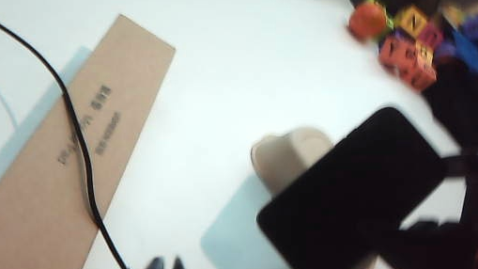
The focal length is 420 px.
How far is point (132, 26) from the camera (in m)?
0.420
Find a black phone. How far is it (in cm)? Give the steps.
Location: (383, 168)
Edges: (284, 258), (424, 138)
Size in pixels = sqrt((424 - 284)^2 + (258 - 138)^2) = 184 px
True size: about 15.9 cm
Depth = focal length * true size / size in pixels = 420 * 15.9 / 184 = 36.3 cm
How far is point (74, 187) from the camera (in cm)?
27.5
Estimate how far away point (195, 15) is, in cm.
63.6
